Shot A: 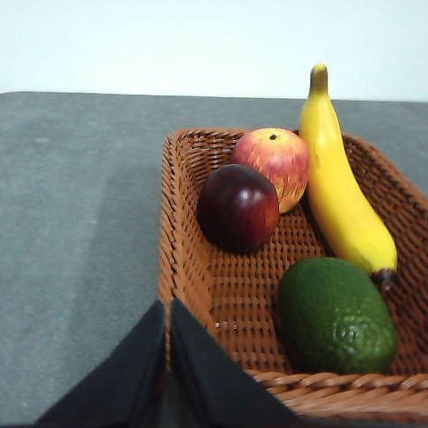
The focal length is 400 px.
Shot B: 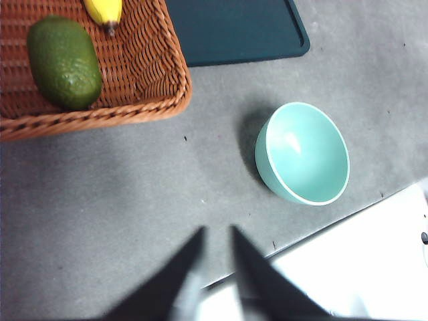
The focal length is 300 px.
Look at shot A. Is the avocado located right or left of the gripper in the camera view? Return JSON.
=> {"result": "right"}
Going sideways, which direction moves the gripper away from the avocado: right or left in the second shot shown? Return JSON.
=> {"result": "right"}
